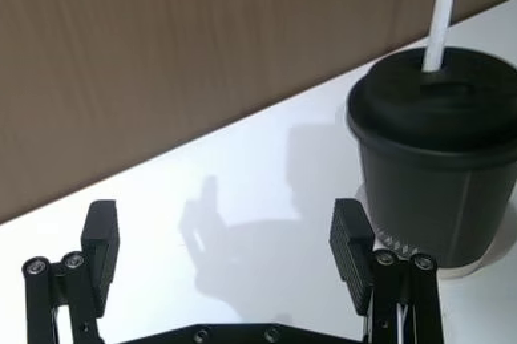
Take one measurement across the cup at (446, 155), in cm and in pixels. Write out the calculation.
Physical span ≈ 7.7 cm
Edge pixels: (347, 108), (514, 187)
Span in pixels = sqrt((514 - 347)^2 + (187 - 108)^2) = 185 px
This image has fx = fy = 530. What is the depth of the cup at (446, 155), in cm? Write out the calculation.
Distance = focal length * physical span / span in pixels = 530 * 7.7 / 185 = 22.1 cm
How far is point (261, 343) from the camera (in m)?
0.113
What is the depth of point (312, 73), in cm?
45.9
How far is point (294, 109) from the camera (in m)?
0.436
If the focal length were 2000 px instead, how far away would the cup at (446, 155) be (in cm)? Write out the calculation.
Distance = focal length * physical span / span in pixels = 2000 * 7.7 / 185 = 83.2 cm
